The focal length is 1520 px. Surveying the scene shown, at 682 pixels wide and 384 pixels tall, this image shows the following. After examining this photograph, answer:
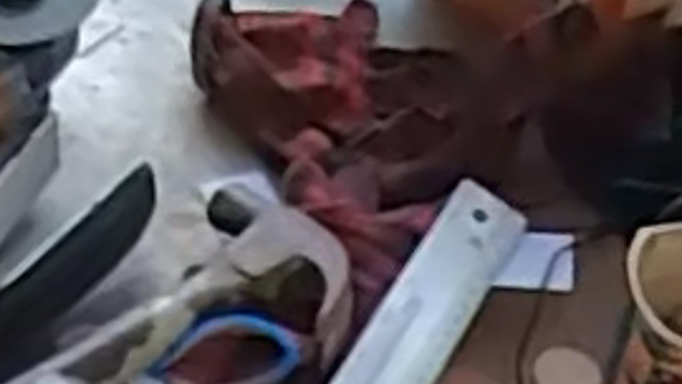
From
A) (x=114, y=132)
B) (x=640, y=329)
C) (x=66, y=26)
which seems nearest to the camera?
(x=640, y=329)

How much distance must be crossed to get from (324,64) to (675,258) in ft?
0.868

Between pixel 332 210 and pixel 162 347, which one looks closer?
pixel 162 347

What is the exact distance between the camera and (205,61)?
87.5 cm

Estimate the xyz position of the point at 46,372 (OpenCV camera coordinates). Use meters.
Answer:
(-0.132, 0.081, 0.678)

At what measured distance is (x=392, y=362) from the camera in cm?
72.7

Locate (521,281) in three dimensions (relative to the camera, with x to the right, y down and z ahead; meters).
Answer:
(0.090, 0.045, 0.778)

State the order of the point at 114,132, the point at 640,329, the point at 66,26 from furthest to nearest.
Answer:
the point at 114,132, the point at 66,26, the point at 640,329

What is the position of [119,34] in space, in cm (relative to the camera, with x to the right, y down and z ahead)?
(-13.3, -9.5, 90.9)

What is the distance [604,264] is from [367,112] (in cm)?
16.0

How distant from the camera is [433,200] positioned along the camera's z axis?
2.606 ft

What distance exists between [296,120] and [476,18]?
0.496ft

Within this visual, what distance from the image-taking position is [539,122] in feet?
2.908

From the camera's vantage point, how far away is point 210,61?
2.860ft

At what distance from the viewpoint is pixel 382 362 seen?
726 millimetres

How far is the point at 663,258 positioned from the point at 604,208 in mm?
108

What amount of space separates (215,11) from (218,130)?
0.261 feet

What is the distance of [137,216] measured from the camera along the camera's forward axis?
2.473 feet

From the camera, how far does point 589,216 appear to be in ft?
2.813

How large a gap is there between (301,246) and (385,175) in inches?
4.29

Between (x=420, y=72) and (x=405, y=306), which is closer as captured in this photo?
(x=405, y=306)

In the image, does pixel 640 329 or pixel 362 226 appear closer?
pixel 640 329

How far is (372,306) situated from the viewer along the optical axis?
750mm
